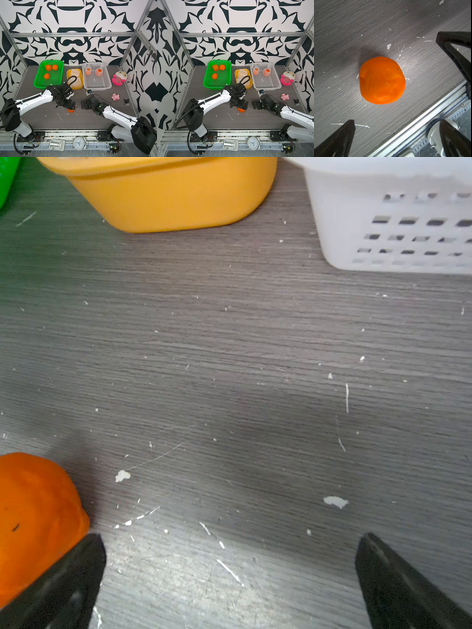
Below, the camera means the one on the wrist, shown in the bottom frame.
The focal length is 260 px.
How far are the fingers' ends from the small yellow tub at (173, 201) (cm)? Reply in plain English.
About 18.6 cm from the small yellow tub at (173, 201).

